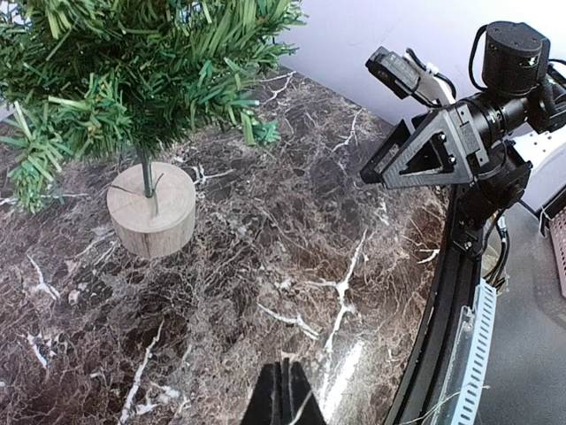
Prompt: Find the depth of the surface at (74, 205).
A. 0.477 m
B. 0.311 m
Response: B

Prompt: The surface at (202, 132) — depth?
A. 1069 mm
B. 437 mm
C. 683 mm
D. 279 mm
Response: B

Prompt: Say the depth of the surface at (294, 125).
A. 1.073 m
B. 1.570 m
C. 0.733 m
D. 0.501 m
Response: D

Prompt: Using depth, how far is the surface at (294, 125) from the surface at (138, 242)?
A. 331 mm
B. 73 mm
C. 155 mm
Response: A

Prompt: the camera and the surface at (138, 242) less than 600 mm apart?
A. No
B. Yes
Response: B

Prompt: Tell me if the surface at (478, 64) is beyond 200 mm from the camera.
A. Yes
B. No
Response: A

